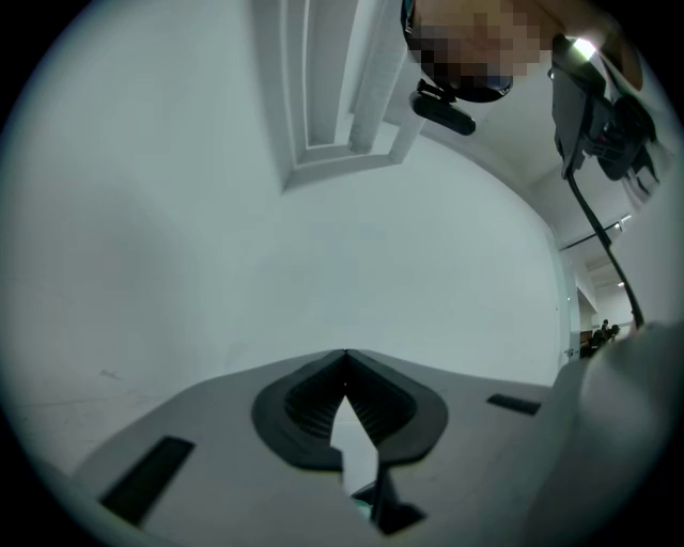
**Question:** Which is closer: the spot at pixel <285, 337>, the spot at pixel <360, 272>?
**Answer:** spot at pixel <285, 337>

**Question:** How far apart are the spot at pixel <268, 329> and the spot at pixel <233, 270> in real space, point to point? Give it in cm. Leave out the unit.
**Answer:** 21.5

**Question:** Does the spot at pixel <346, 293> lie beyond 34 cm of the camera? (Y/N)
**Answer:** Y.

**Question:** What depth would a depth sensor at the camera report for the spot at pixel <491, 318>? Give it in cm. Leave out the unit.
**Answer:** 55.3

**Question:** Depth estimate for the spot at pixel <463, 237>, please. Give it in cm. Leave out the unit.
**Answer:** 65.7

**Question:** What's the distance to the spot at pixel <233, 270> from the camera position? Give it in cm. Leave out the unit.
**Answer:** 43.0

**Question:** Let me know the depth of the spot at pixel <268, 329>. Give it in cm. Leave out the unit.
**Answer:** 47.8

